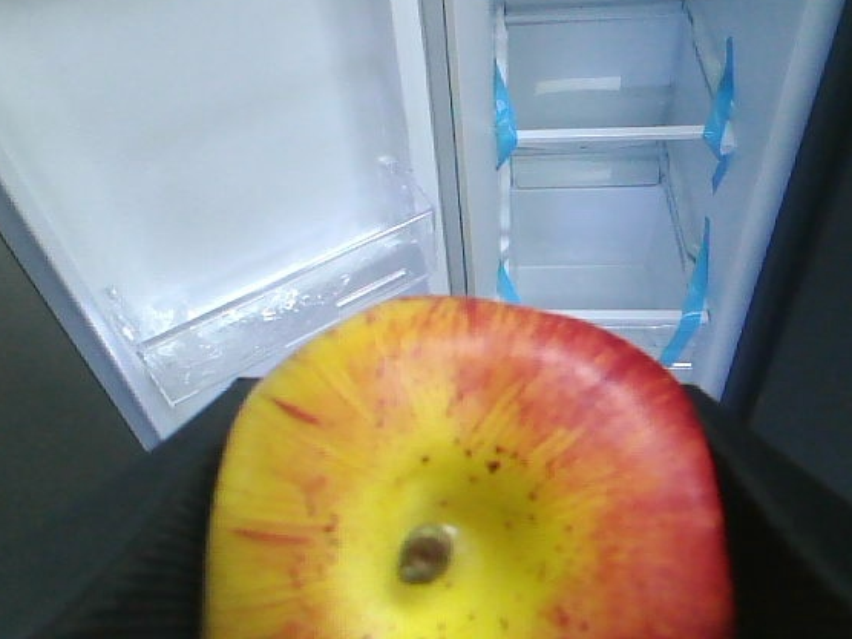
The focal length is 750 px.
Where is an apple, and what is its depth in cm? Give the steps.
Pixel: (469, 440)
Opposite edges: (221, 467), (711, 467)
Span in the image = 711 - 221 = 490 px
True span ≈ 5.8 cm
Distance = focal length · true span / span in the image = 750 · 5.8 / 490 = 8.9 cm
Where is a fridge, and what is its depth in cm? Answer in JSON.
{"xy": [595, 57], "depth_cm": 126.4}
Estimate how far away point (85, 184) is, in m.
0.555
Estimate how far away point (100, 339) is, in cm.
61.9
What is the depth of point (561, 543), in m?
0.085
